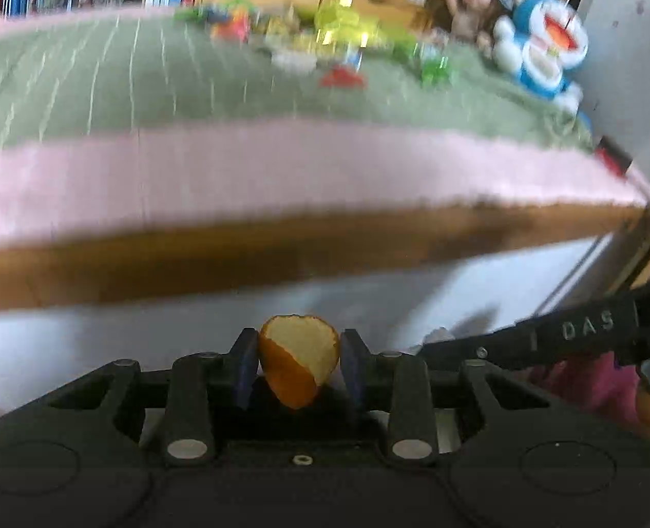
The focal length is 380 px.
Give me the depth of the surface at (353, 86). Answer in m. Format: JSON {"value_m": 0.338}
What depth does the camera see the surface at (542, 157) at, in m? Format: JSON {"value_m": 0.371}
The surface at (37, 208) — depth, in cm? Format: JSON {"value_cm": 14.0}
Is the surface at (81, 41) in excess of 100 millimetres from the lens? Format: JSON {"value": true}
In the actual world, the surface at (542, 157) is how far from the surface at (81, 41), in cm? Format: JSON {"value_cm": 52.8}
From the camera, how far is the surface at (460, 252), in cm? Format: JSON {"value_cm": 29.8}
